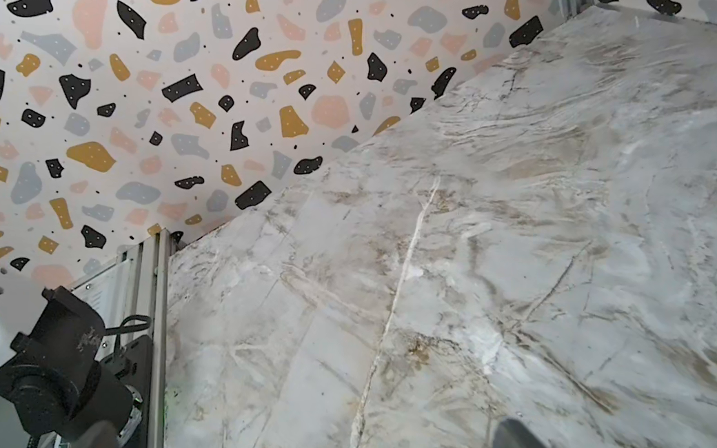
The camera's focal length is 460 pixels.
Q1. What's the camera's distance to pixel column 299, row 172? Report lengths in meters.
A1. 0.741 meters

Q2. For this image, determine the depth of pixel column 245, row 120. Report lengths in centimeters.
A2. 67.1 centimeters

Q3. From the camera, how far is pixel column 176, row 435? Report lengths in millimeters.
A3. 430 millimeters

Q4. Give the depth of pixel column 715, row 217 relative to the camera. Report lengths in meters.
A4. 0.396 meters

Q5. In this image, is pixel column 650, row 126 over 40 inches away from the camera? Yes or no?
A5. no

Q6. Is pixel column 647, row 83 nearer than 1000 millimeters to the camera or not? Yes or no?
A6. yes

